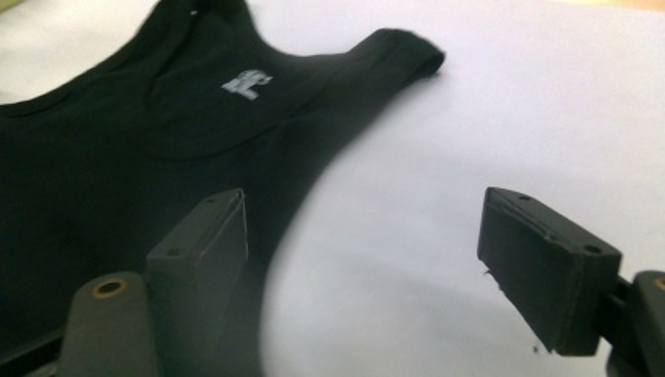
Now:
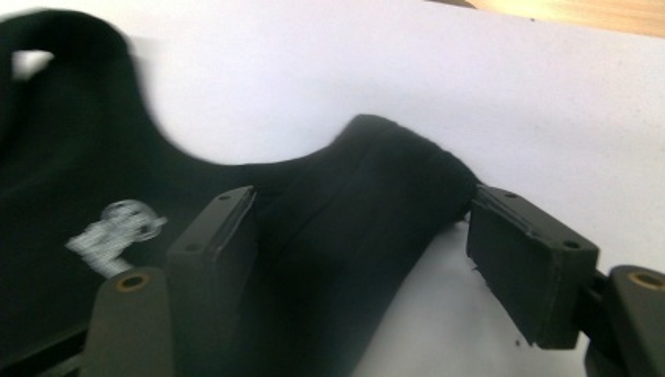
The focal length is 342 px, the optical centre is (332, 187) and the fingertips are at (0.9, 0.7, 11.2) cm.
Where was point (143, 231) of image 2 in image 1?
[261, 81]
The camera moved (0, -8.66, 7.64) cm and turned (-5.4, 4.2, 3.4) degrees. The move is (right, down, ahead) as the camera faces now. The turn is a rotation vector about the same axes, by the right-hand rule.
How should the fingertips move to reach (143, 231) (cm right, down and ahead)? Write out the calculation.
Match in image 1: (261, 81)
Lens distortion: small
With the camera's turn undone = (261, 81) rotated by (5.4, -4.2, -3.4) degrees = (224, 48)
Parallax in y = 48 - 231 = -183 px
Pixels from centre = 48 - 187 = -139 px
Depth = (focal length * move down - pixels from centre * move ahead) / parallax = (342 * (-8.66) - (-139) * 7.64) / (-183) = (-2961.72 - (-1061.96)) / (-183) = -1899.76 / (-183) = 10.4 cm
Right of the camera = (x - centre x) * depth / focal length = (143 - 332) * 10.4 / 342 = -5.7 cm
Down from the camera = (y - centre y) * depth / focal length = (231 - 187) * 10.4 / 342 = 1.3 cm
From the fingertips = (right, down, depth) - fingertips = (-5.7, 1.3, 10.4) - (0.9, 0.7, 11.2) = (-6.6, 0.6, -0.8) cm
Between the fingers? no
